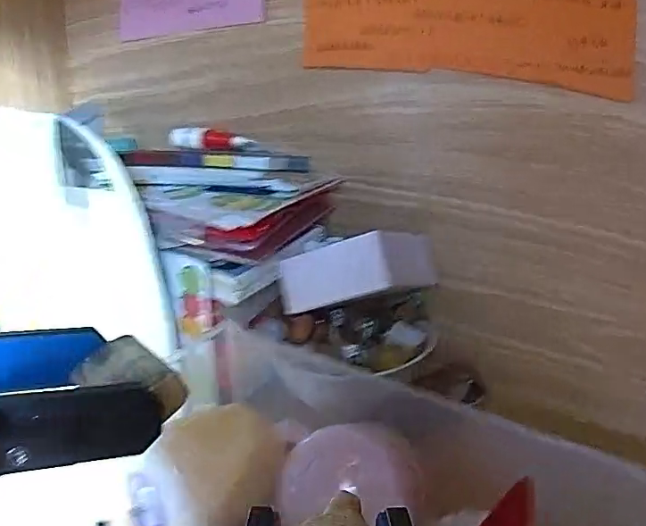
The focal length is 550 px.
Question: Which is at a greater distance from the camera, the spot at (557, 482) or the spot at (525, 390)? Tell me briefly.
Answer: My answer is the spot at (525, 390).

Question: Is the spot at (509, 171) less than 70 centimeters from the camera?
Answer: yes

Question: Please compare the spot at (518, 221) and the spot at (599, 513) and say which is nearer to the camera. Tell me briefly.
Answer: That's the spot at (599, 513).

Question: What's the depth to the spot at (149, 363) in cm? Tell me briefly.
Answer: That's 14.7 centimeters.

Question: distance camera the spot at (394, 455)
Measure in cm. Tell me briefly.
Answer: The spot at (394, 455) sits about 20.3 centimeters away.

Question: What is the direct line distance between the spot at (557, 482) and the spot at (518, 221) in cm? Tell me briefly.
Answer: I get 16.4 centimeters.

